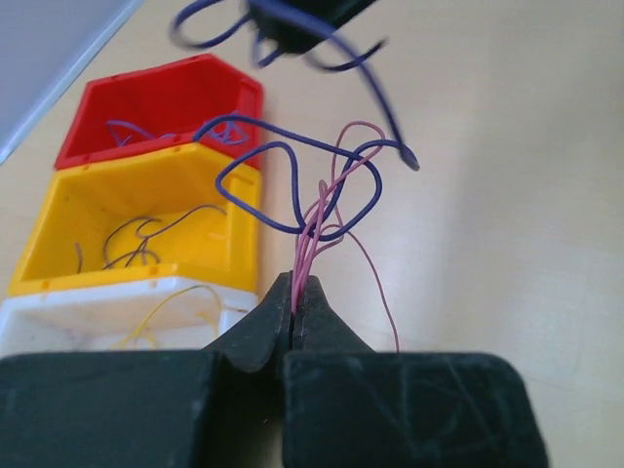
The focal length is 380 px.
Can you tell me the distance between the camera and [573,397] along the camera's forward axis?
0.243 meters

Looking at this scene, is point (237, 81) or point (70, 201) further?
point (237, 81)

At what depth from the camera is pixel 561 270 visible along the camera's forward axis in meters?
0.282

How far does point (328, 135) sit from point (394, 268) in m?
0.165

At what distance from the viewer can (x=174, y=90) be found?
39.8 cm

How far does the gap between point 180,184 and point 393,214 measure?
193 mm

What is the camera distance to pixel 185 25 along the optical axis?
55.9 cm

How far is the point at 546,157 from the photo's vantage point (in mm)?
330

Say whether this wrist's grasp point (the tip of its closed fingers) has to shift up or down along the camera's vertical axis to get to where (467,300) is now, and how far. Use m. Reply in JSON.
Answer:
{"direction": "down", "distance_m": 0.030}

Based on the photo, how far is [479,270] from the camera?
0.295 metres

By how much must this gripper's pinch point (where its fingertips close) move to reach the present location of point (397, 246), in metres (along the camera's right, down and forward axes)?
(0.075, -0.011, 0.170)

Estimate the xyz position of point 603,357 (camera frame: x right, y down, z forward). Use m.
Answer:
(0.191, 0.078, 0.250)

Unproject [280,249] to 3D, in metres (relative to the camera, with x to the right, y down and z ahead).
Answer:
(-0.031, 0.008, 0.341)

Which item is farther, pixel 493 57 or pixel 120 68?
pixel 120 68

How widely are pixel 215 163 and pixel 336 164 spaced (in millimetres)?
117

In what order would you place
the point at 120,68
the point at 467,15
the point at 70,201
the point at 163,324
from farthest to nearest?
the point at 120,68, the point at 467,15, the point at 70,201, the point at 163,324

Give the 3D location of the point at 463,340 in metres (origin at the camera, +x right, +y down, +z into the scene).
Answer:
(0.107, 0.073, 0.273)

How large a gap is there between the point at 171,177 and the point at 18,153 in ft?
1.027

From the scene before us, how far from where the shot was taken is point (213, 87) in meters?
0.398

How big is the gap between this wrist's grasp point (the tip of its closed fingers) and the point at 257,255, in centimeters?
19.8

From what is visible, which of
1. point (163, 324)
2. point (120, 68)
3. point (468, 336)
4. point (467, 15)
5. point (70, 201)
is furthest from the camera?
point (120, 68)

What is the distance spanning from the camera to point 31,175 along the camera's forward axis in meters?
0.468

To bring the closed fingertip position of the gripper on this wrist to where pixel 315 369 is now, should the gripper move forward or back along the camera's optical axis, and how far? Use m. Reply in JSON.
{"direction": "back", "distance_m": 0.116}

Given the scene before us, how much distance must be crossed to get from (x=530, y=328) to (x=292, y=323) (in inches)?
9.32

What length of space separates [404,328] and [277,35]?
0.240 meters

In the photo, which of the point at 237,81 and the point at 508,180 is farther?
the point at 237,81

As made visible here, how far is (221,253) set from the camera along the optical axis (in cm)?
34.8
